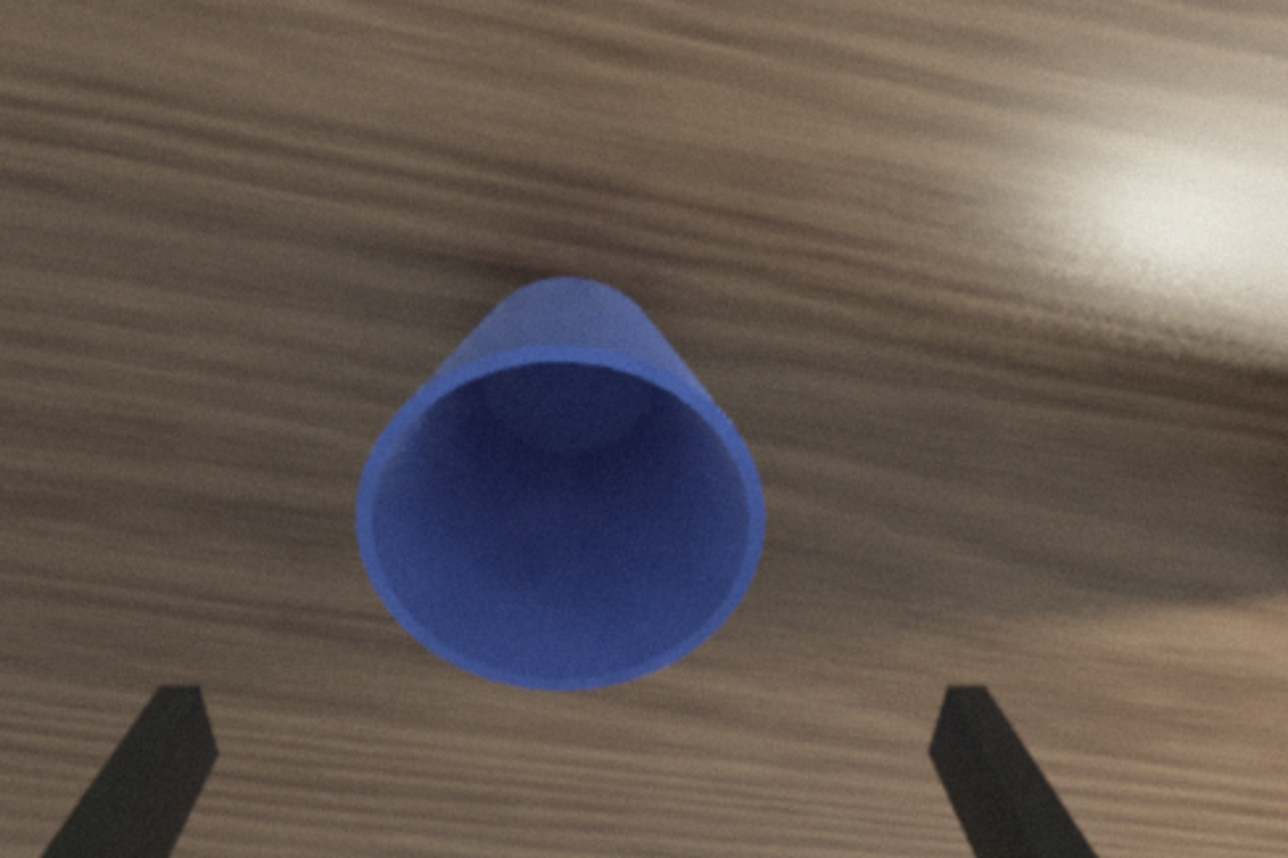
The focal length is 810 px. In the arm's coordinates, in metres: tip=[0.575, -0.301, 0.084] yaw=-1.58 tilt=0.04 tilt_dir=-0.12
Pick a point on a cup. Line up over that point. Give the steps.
Cup: at (560, 497)
Going straight down, the gripper lands at: (579, 356)
Offset right in the image ≈ -0.005 m
Offset up in the image ≈ -0.033 m
Image right, in the arm's axes = (cos(yaw), sin(yaw)) = (cos(-1.58), sin(-1.58)) = (-0.009, -1.000)
Image up, in the arm's axes = (-sin(yaw), cos(yaw)) = (1.000, -0.009)
Move = offset right * image right + offset up * image up = -0.005 * (-0.009, -1.000) + (-0.033) * (1.000, -0.009) = (-0.033, 0.005) m
New position = tip + move = (0.575, -0.301) + (-0.033, 0.005) = (0.542, -0.296) m
Distance to move = sqrt((-0.033)^2 + 0.005^2) = 0.033 m
Lined up before moving (within 0.02 m)? 0.033 >= 0.02, so no
